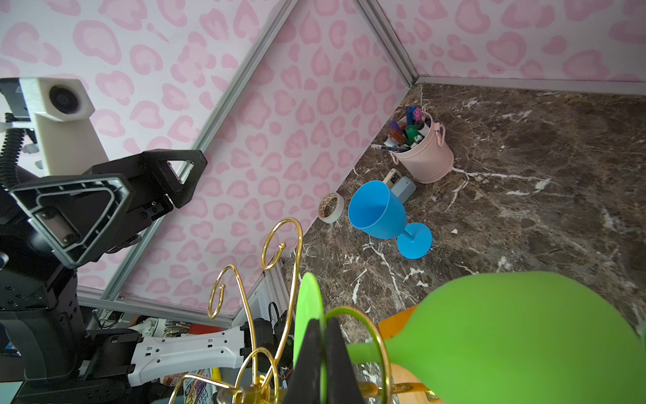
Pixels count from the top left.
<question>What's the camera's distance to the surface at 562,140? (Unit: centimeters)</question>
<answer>36.2</answer>
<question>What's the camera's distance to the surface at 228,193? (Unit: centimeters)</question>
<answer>67.5</answer>
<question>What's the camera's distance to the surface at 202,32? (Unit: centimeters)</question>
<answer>49.9</answer>
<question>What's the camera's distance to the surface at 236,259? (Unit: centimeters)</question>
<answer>78.3</answer>
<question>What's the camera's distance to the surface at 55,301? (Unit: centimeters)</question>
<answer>28.1</answer>
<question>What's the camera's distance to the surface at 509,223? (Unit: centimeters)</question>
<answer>36.7</answer>
